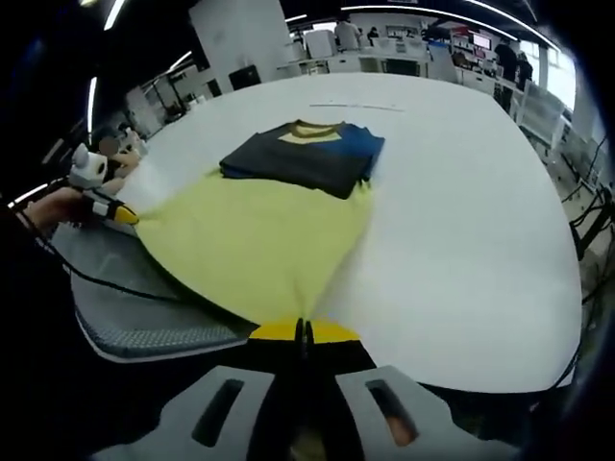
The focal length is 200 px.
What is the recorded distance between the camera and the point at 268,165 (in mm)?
345

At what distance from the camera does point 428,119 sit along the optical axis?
0.39 metres

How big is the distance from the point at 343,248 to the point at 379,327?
93mm

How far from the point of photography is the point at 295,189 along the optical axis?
0.29 m

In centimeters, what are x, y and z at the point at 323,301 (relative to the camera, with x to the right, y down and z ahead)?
(1.9, 7.3, 20.0)

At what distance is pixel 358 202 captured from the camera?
0.861 ft

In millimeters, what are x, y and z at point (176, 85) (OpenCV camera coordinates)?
(-3486, -3926, 3642)

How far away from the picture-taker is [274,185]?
1.003 feet

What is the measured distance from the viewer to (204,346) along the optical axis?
0.410 feet

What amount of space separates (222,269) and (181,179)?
41.5 cm

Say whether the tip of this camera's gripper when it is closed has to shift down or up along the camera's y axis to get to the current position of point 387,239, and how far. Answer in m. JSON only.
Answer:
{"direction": "up", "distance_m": 0.044}

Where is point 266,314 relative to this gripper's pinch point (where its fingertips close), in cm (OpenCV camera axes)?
(-4.2, 1.3, 2.6)

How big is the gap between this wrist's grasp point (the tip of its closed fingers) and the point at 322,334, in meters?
0.04

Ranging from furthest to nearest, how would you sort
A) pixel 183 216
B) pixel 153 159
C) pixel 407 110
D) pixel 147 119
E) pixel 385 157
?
pixel 147 119 > pixel 153 159 > pixel 407 110 > pixel 385 157 > pixel 183 216

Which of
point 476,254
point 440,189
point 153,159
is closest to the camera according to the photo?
point 476,254

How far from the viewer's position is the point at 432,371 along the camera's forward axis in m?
0.12

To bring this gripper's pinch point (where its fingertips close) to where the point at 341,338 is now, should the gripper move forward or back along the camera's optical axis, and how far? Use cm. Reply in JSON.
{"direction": "back", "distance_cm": 4.4}

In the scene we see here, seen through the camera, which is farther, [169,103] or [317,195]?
[169,103]

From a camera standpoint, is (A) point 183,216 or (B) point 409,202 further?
(A) point 183,216

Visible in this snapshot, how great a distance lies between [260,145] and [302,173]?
0.545 ft

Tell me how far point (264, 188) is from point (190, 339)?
23.6cm

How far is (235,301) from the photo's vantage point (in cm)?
16.5

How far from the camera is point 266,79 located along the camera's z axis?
2384mm

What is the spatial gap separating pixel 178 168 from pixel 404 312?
0.67 metres

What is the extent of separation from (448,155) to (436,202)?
0.14 metres

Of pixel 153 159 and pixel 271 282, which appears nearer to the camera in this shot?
pixel 271 282

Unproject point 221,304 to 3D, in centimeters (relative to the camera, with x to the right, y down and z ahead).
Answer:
(-7.5, 6.8, 16.4)
